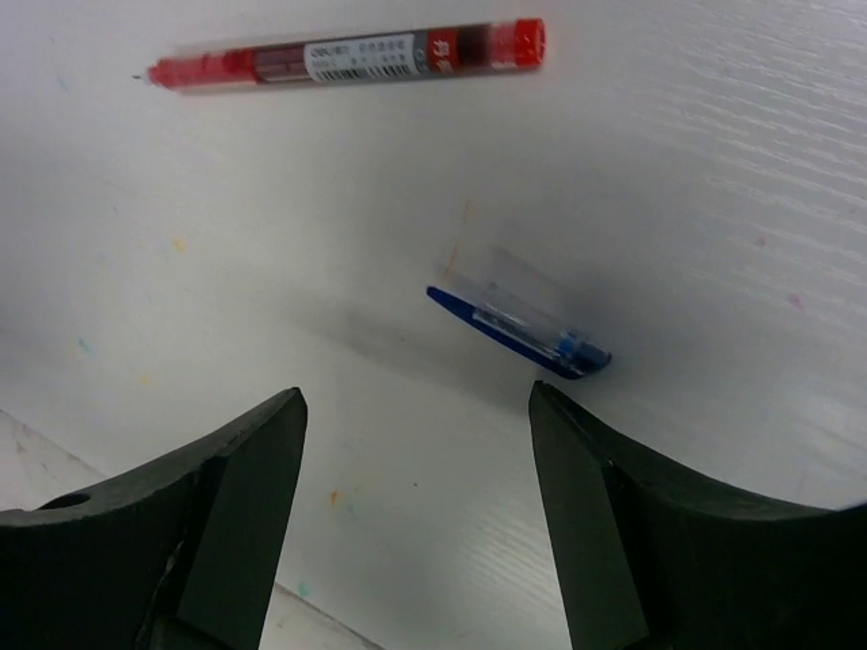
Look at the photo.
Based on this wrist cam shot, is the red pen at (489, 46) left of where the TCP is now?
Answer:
no
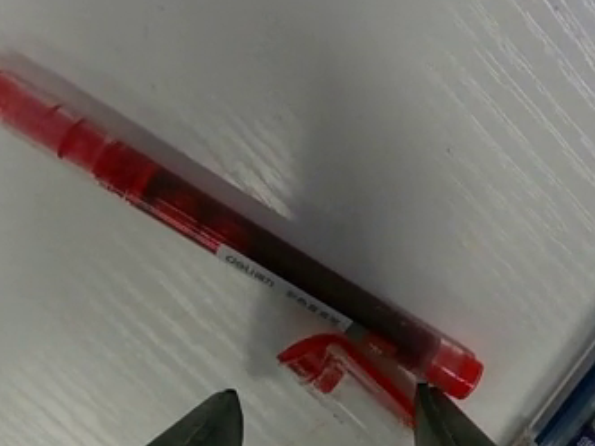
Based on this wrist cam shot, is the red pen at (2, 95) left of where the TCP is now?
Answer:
yes
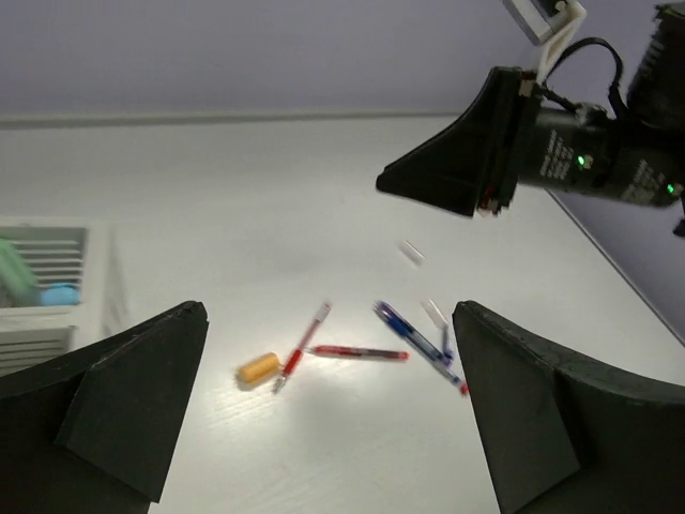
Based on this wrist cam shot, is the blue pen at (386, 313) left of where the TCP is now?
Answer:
no
